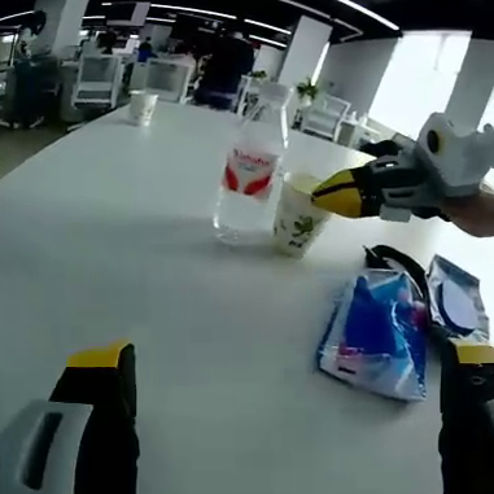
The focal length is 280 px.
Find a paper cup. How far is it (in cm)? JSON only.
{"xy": [300, 221], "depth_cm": 29.5}
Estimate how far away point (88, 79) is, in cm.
185.5
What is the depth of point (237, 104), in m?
2.849
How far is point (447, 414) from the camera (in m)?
0.062
